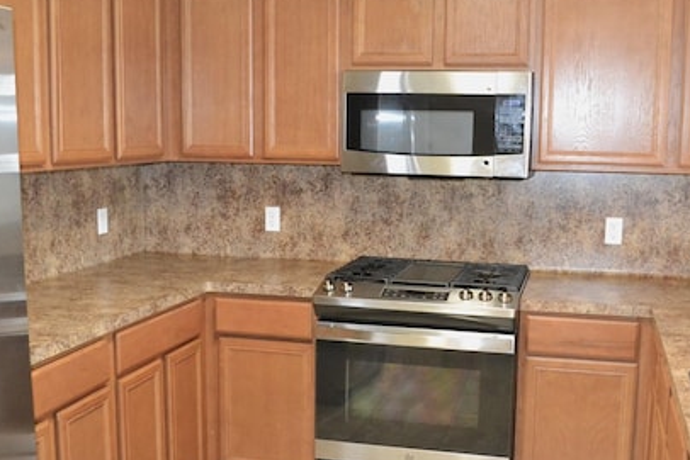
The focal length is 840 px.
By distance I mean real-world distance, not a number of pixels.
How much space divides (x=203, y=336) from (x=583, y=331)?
147 centimetres

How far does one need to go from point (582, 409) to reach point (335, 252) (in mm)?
1343

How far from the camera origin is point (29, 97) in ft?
8.91

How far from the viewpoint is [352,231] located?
378 centimetres

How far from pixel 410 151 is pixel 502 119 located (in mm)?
376

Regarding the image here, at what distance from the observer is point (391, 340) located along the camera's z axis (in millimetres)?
3079

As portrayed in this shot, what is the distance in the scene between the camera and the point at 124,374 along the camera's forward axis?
9.22 feet

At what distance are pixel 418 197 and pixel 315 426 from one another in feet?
3.60

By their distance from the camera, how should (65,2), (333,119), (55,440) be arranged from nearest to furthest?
(55,440) < (65,2) < (333,119)

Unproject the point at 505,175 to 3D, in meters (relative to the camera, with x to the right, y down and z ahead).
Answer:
(0.61, -0.21, 3.13)

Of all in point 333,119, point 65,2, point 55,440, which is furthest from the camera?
point 333,119

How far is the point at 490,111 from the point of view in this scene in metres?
3.14

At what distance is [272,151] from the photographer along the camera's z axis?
3.51 m

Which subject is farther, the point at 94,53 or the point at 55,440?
the point at 94,53

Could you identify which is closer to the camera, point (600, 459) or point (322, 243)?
point (600, 459)

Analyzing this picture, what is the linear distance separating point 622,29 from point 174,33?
1.82 m

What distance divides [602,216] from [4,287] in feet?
7.84

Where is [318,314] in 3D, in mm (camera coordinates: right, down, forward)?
(-98, 322, 3166)

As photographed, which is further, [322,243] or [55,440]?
[322,243]

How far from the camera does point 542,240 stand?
3.54 metres

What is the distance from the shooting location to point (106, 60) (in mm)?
3151

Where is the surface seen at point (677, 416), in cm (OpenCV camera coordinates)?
(81, 46, 199)

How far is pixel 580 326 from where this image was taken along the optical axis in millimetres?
2962
